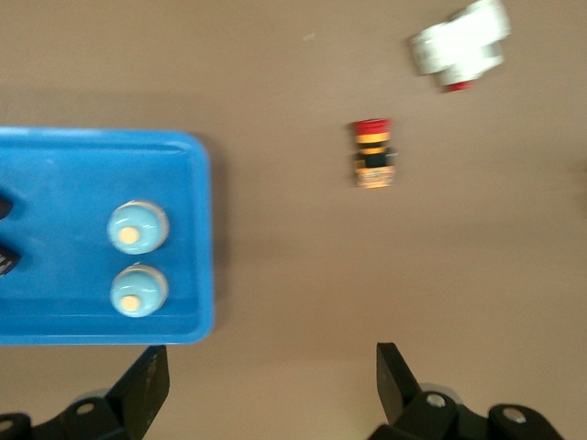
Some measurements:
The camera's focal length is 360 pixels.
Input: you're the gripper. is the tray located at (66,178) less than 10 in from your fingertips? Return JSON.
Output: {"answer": false}
